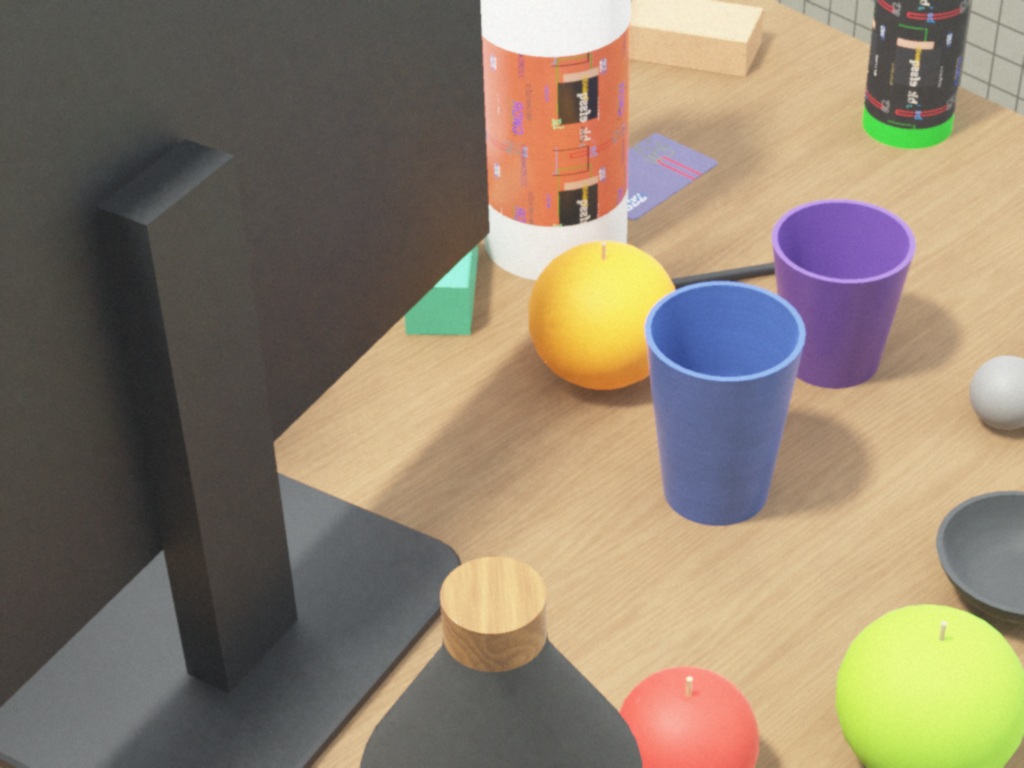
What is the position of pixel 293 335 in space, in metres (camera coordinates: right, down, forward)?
(-0.103, -0.023, 0.925)

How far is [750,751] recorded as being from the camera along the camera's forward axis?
857mm

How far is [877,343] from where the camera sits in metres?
1.08

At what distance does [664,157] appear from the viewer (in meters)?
1.28

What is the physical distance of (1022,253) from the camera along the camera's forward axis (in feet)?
3.92

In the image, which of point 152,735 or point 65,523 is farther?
point 152,735

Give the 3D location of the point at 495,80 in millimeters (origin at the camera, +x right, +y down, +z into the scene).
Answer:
(-9, -171, 1110)

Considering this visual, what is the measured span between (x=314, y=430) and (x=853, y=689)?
35.9 centimetres

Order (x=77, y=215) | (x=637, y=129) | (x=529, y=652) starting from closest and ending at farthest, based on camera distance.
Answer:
(x=529, y=652) < (x=77, y=215) < (x=637, y=129)

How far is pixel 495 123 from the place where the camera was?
1.13m

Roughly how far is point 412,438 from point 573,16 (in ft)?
0.81

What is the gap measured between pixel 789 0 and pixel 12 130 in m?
1.84

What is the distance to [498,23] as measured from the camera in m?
1.08

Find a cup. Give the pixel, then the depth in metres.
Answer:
(842,305), 1.052 metres

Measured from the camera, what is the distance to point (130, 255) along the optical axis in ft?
2.53

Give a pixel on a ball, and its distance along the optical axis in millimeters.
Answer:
[999, 392], 1046 millimeters

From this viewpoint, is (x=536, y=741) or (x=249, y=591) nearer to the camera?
(x=536, y=741)

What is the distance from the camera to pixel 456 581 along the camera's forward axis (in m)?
0.56

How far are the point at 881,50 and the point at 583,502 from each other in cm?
40.1
